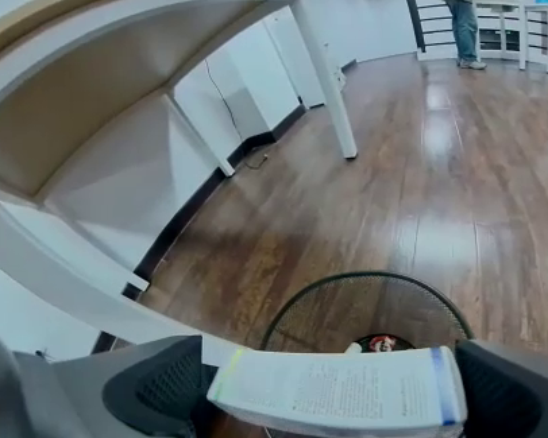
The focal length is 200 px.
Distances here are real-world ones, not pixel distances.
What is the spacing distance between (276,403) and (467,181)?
0.791 m

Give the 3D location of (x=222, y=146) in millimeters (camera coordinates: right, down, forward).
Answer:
(-392, -536, 1514)

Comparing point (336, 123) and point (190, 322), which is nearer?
point (190, 322)

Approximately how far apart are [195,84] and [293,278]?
145.5cm

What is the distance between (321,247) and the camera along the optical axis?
2.055ft

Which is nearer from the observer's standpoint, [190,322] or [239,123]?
[190,322]

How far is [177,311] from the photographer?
79.0 centimetres

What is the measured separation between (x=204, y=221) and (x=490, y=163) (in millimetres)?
1399

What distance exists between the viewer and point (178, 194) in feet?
4.237

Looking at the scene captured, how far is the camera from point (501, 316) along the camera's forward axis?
0.720ft

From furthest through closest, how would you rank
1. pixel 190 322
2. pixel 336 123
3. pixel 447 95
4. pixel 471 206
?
pixel 447 95, pixel 336 123, pixel 190 322, pixel 471 206

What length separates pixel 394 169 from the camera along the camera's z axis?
2.313 feet

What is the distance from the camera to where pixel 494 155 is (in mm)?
481

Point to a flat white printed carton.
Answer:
(344,390)

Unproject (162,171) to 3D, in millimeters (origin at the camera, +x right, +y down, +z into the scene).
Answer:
(-677, -290, 1216)

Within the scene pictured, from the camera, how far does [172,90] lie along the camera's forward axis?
3.943 feet

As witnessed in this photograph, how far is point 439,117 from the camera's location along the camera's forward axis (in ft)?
2.672

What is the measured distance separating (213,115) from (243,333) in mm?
1445
